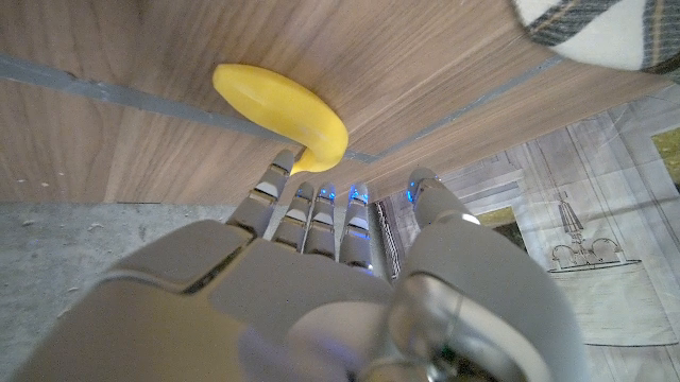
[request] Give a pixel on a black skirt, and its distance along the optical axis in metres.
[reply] black skirt not found
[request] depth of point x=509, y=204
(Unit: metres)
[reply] 0.463
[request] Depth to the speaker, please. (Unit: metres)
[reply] no speaker in view
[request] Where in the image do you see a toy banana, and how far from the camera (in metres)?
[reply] x=281, y=111, 0.162 metres
